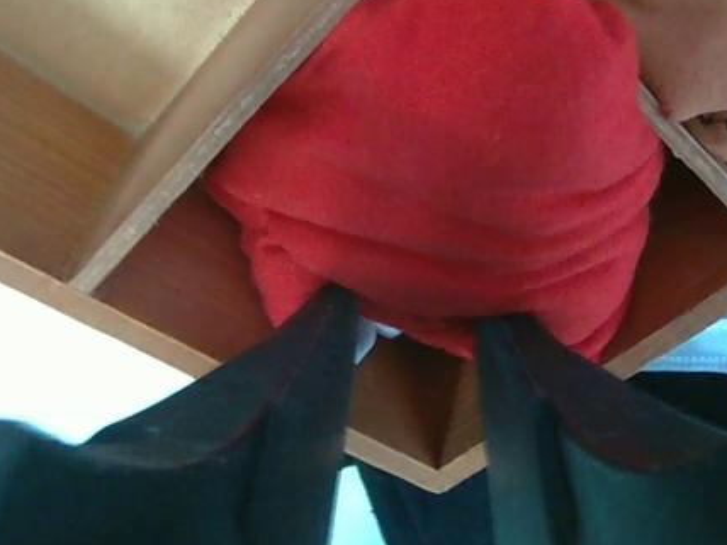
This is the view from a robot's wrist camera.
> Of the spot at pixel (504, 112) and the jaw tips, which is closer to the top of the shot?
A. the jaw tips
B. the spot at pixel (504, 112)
B. the spot at pixel (504, 112)
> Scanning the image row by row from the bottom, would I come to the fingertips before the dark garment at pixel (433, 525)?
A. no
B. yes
A. no
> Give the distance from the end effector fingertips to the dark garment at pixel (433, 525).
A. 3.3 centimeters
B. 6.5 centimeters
B. 6.5 centimeters
